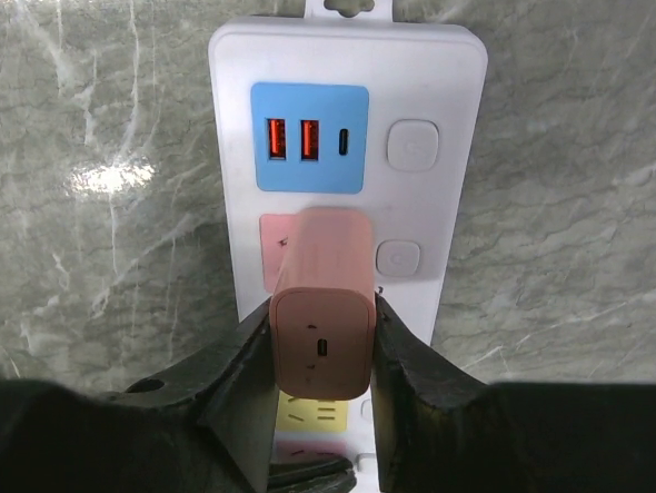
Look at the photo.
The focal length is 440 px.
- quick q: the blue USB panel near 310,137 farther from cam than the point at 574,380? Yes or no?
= no
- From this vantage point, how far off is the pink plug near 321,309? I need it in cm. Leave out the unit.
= 11.4
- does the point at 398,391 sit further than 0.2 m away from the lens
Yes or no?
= no
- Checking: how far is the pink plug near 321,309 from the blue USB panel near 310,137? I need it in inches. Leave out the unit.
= 2.1
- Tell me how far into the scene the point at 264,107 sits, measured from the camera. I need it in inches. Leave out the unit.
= 5.0
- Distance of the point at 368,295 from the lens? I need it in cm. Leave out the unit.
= 11.3
